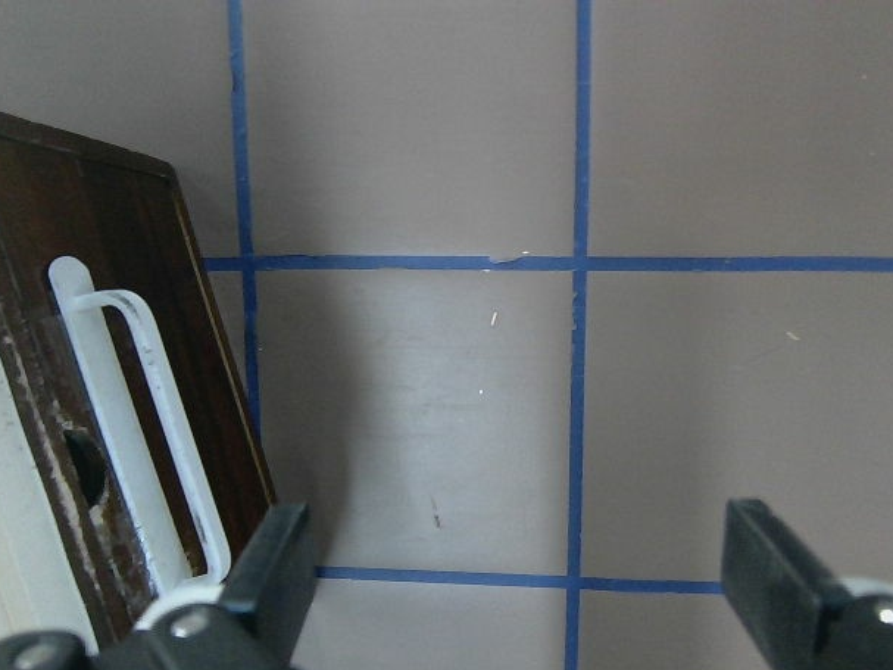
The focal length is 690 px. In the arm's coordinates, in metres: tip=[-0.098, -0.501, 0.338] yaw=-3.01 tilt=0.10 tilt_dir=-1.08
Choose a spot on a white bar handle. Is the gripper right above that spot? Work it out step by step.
White bar handle: pixel (80, 301)
Going straight down, the gripper lands at: (511, 354)
Gap right in the image ≈ -0.210 m
Gap up in the image ≈ 0.047 m
Image right, in the arm's axes = (cos(yaw), sin(yaw)) = (cos(-3.01), sin(-3.01)) = (-0.991, -0.131)
Image up, in the arm's axes = (-sin(yaw), cos(yaw)) = (0.131, -0.991)
Move = gap right * image right + gap up * image up = -0.210 * (-0.991, -0.131) + 0.047 * (0.131, -0.991) = (0.214, -0.019) m
Goal = tip + move = (-0.098, -0.501) + (0.214, -0.019) = (0.116, -0.520) m
Distance to move = sqrt(0.214^2 + (-0.019)^2) = 0.215 m
Lined up (within 0.02 m)? 0.215 >= 0.02, so no
